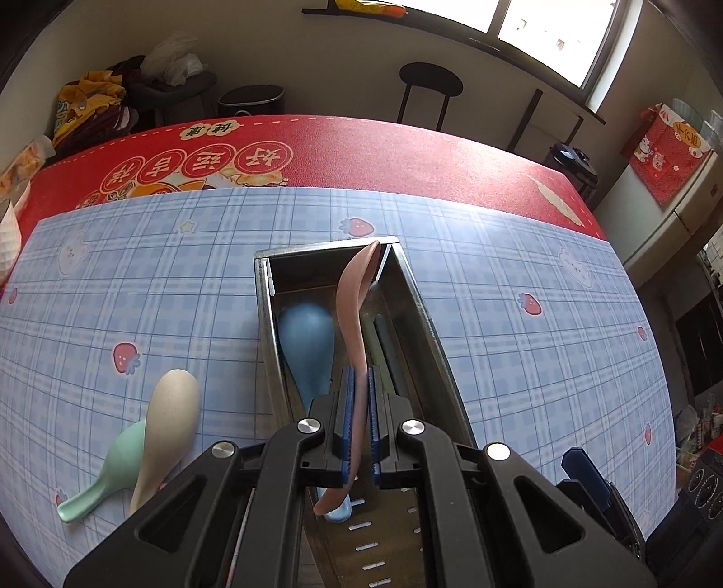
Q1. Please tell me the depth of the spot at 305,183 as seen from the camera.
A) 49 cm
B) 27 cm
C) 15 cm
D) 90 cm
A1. B) 27 cm

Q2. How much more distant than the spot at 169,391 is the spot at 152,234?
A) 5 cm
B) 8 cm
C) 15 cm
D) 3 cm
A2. B) 8 cm

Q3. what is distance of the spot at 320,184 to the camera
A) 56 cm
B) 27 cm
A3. B) 27 cm

